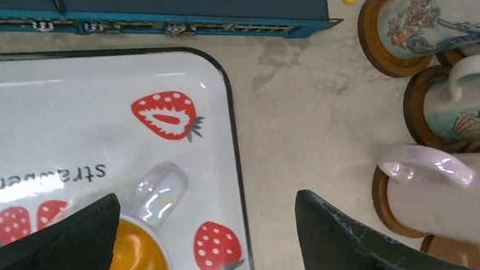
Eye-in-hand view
For someone standing behind the camera and looking the same way, is the coaster at (398, 67) to their right or left?
Answer: Right.
Between saying the white strawberry tray at (16, 133) is on the photo's right and saying it is on the photo's left, which is the mistake, the second or the first?
Answer: The first.
